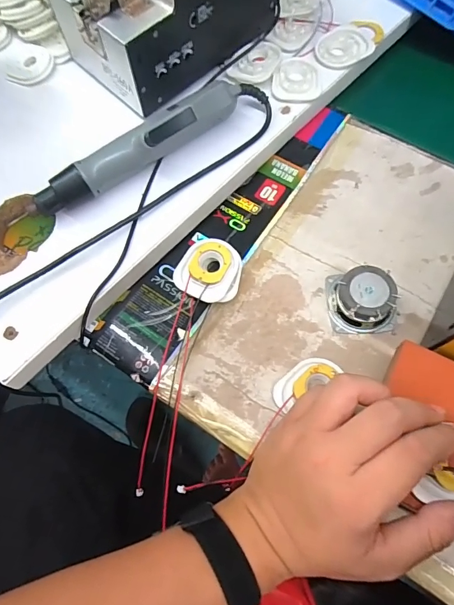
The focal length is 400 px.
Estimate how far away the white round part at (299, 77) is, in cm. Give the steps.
Edges: (271, 84), (320, 84)
Physical size across the line of sight ≈ 5.0 cm
Size in the image = 320 - 271 = 49 px
Depth = focal length · physical size / size in the image = 400 · 5.0 / 49 = 40.8 cm
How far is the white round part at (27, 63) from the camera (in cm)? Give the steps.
Edges: (5, 63), (55, 63)
Physical size across the line of sight ≈ 5.4 cm
Size in the image = 55 - 5 = 50 px
Depth = focal length · physical size / size in the image = 400 · 5.4 / 50 = 43.2 cm
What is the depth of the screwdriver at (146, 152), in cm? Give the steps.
Edges: (37, 210), (239, 87)
Physical size across the line of sight ≈ 21.2 cm
Size in the image = √((239 - 37)² + (210 - 87)²) = 237 px
Depth = focal length · physical size / size in the image = 400 · 21.2 / 237 = 35.8 cm
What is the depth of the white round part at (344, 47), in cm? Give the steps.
Edges: (313, 48), (375, 47)
Physical size across the line of sight ≈ 6.5 cm
Size in the image = √((375 - 313)² + (48 - 47)²) = 62 px
Depth = focal length · physical size / size in the image = 400 · 6.5 / 62 = 41.9 cm
